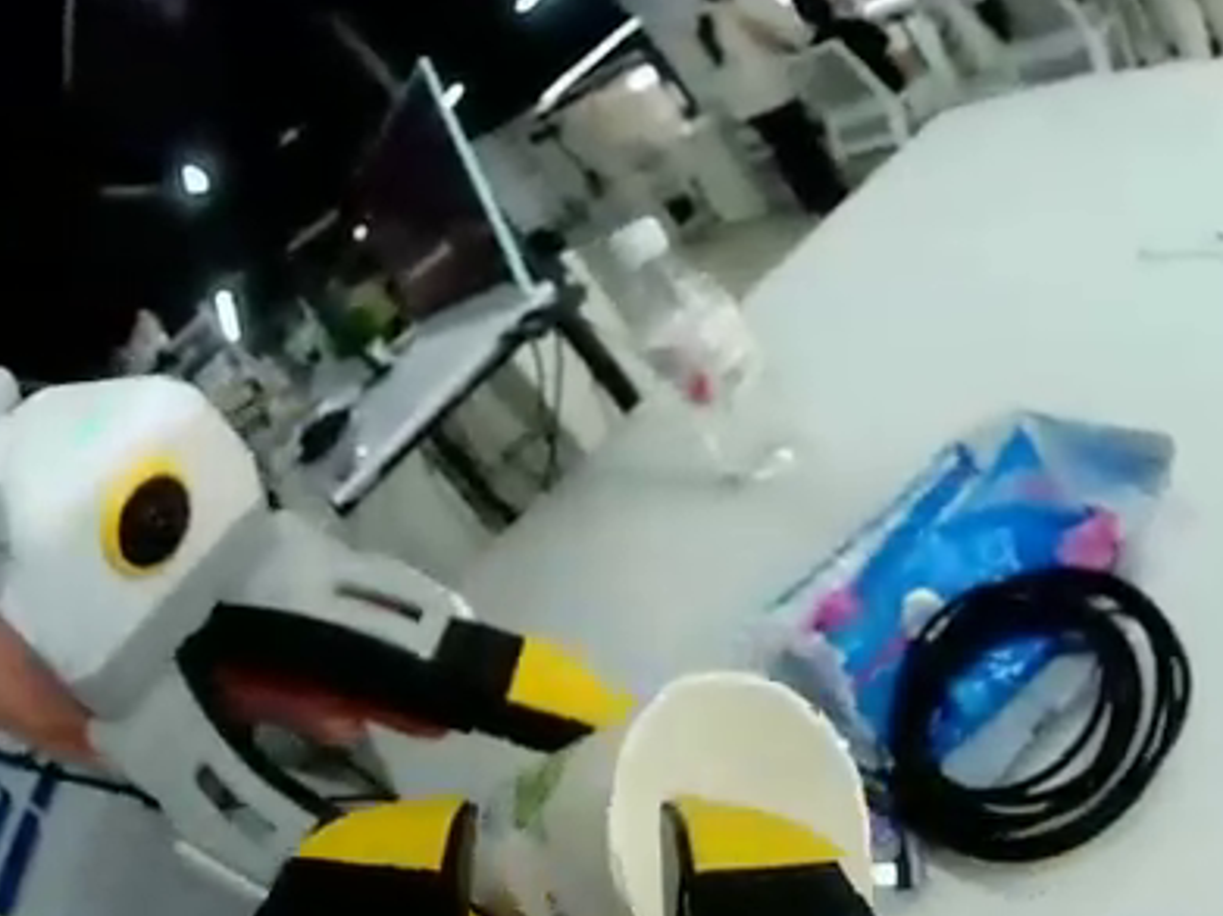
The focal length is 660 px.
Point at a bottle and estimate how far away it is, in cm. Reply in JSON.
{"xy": [689, 329], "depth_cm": 36.4}
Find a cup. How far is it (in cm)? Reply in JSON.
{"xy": [570, 855], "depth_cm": 10.3}
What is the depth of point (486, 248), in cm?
56.6
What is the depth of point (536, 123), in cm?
436.7
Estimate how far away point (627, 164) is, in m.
4.33
